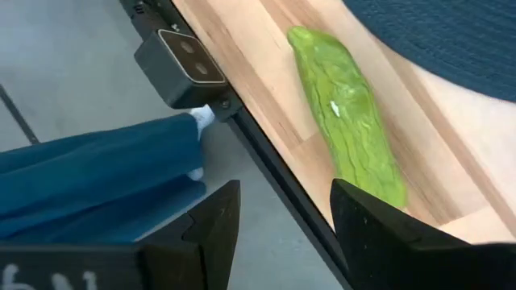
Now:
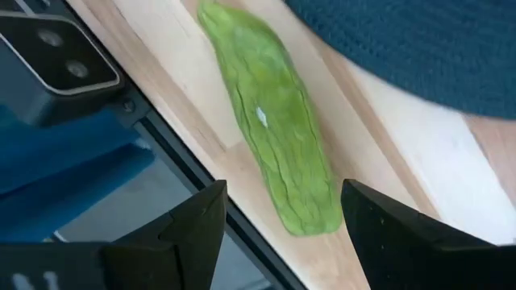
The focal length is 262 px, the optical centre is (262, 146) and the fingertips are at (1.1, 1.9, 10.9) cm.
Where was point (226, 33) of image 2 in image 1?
[308, 46]
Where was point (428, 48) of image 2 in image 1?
[489, 50]
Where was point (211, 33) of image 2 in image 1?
[296, 46]
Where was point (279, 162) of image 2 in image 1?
[349, 146]
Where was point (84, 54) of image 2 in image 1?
[204, 60]
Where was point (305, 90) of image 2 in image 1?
[370, 87]
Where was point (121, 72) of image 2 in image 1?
[224, 77]
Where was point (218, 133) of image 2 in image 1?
[295, 126]
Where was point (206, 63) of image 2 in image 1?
[291, 69]
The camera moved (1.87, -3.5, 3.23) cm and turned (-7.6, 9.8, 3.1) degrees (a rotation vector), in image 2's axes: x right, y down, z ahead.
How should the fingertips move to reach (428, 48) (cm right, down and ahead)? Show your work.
Same point in image 1: (489, 50)
Lens distortion: small
Without the rotation = (489, 50) rotated by (7.6, -9.8, -3.1) degrees = (424, 12)
Disparity in y = 12 - 48 = -36 px
Pixels from centre = 12 - 146 = -134 px
Depth = (focal length * move down - pixels from centre * move ahead) / disparity = (262 * (-3.5) - (-134) * 3.23) / (-36) = (-917 - (-432.82)) / (-36) = -484.18 / (-36) = 13.4 cm
Right of the camera = (x - centre x) * depth / focal length = (428 - 262) * 13.4 / 262 = 8.5 cm
Down from the camera = (y - centre y) * depth / focal length = (48 - 146) * 13.4 / 262 = -5.0 cm
From the fingertips = (right, down, depth) - fingertips = (8.5, -5.0, 13.4) - (1.1, 1.9, 10.9) = (7.4, -6.9, 2.5) cm
Between the fingers? no
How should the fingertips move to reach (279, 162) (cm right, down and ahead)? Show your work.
Same point in image 1: (349, 146)
Lens distortion: small
Without the rotation = (349, 146) rotated by (7.6, -9.8, -3.1) degrees = (301, 108)
Disparity in y = 108 - 162 = -54 px
Pixels from centre = 108 - 146 = -38 px
Depth = (focal length * move down - pixels from centre * move ahead) / disparity = (262 * (-3.5) - (-38) * 3.23) / (-54) = (-917 - (-122.74)) / (-54) = -794.26 / (-54) = 14.7 cm
Right of the camera = (x - centre x) * depth / focal length = (279 - 262) * 14.7 / 262 = 1.0 cm
Down from the camera = (y - centre y) * depth / focal length = (162 - 146) * 14.7 / 262 = 0.9 cm
From the fingertips = (right, down, depth) - fingertips = (1.0, 0.9, 14.7) - (1.1, 1.9, 10.9) = (-0.1, -1.0, 3.8) cm
Between the fingers? no
